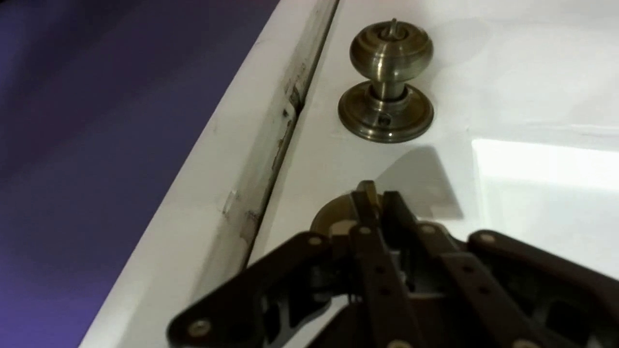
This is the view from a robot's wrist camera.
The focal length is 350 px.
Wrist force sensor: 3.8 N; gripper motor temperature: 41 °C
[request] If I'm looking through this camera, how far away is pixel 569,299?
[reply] Roughly 9.7 centimeters
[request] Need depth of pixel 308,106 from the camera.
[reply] Roughly 26.6 centimeters
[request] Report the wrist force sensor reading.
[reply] 3.8 N
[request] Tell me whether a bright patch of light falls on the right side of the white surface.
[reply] yes, it does
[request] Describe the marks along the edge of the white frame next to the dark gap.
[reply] dark scuffs and chipped paint
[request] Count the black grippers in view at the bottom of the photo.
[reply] There is one black gripper.
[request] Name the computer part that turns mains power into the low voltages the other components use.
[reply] the power supply unit
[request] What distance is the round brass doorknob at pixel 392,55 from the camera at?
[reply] Roughly 20.9 centimeters
